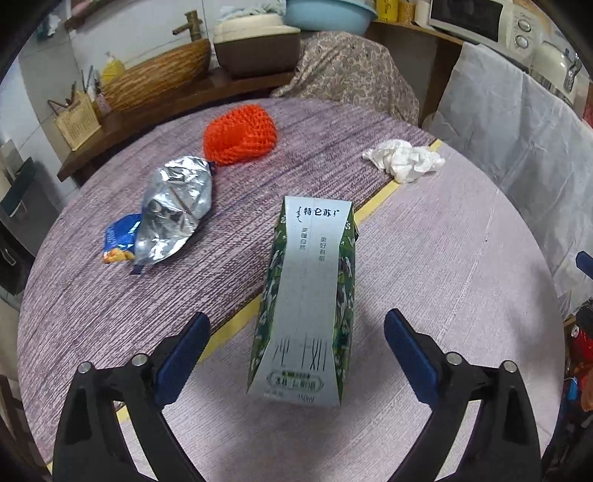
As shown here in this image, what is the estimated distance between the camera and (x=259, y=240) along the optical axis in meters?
0.186

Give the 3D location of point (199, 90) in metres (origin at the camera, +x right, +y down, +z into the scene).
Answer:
(-0.261, -0.415, 0.453)

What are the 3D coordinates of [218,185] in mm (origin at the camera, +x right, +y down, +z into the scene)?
(-83, -65, 223)

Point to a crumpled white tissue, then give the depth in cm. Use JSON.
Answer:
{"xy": [406, 159], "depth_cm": 20.1}

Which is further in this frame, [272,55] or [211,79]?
[211,79]

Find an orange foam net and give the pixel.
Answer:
(239,135)

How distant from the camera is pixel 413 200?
0.208 m

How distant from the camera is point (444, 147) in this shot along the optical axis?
270 mm

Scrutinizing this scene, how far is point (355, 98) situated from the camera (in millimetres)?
597

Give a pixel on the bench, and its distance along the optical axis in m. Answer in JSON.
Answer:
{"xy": [445, 259], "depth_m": 0.172}

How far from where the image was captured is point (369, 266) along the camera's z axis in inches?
6.74

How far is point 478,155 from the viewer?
47.4 cm

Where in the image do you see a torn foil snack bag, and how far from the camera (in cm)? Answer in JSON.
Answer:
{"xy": [171, 211], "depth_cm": 15.4}

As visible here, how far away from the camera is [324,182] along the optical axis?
0.726 ft

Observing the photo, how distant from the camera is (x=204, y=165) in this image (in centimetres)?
19.7

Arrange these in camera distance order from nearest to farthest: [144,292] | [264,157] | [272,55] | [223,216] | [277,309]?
[277,309] < [144,292] < [223,216] < [264,157] < [272,55]

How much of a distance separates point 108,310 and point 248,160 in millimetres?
218

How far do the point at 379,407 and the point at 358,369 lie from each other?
0.032 m

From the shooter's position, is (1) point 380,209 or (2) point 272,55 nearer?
(1) point 380,209

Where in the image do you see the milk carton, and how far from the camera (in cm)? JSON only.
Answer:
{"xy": [308, 296], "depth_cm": 10.8}

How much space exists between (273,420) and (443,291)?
0.522 ft

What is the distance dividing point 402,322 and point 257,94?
25.56 inches
